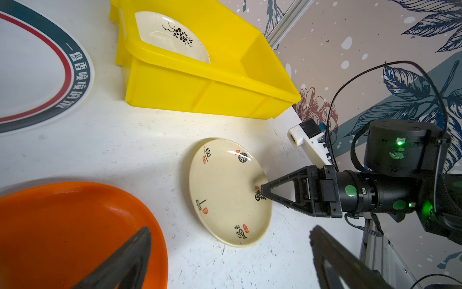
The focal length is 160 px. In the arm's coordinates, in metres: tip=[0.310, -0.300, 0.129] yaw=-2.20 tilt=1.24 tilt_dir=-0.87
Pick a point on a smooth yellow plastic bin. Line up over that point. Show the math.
Smooth yellow plastic bin: at (244, 85)
Going straight down, the gripper lands at: (169, 256)
Gap right in the picture ~ 0.046 m
Gap up in the picture ~ 0.212 m
Picture right, in the arm's axes = (cos(yaw), sin(yaw)) = (cos(-2.20), sin(-2.20)) = (-0.589, -0.808)
Picture up, in the arm's axes = (-sin(yaw), cos(yaw)) = (0.808, -0.589)
Move = gap right * picture right + gap up * picture up = 0.046 * (-0.589, -0.808) + 0.212 * (0.808, -0.589) = (0.144, -0.162) m
Target = tip + move = (0.310, -0.300) + (0.144, -0.162) = (0.454, -0.462) m
Length of the move = sqrt(0.144**2 + (-0.162)**2) = 0.217 m
Lined up already (within 0.02 m)? 0.217 >= 0.02, so no
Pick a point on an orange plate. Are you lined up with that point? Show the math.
Orange plate: at (66, 224)
Going straight down, the gripper lands at: (169, 256)
Gap right in the picture ~ -0.087 m
Gap up in the picture ~ 0.017 m
Picture right, in the arm's axes = (cos(yaw), sin(yaw)) = (cos(-2.20), sin(-2.20)) = (-0.589, -0.808)
Picture up, in the arm's axes = (-sin(yaw), cos(yaw)) = (0.808, -0.589)
Move = gap right * picture right + gap up * picture up = -0.087 * (-0.589, -0.808) + 0.017 * (0.808, -0.589) = (0.065, 0.060) m
Target = tip + move = (0.310, -0.300) + (0.065, 0.060) = (0.375, -0.240) m
Length of the move = sqrt(0.065**2 + 0.060**2) = 0.088 m
Lined up (within 0.02 m)? 0.088 >= 0.02, so no
